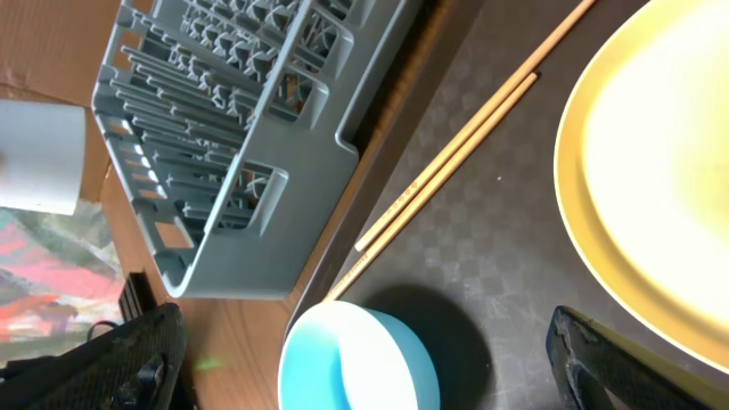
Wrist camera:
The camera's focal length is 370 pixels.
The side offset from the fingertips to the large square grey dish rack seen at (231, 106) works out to 6 in to the left.
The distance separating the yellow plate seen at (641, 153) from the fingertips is 7 in.
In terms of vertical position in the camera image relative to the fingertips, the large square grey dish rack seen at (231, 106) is further up.
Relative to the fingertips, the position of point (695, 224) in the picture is higher.
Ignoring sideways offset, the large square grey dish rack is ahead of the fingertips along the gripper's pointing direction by 15 in.
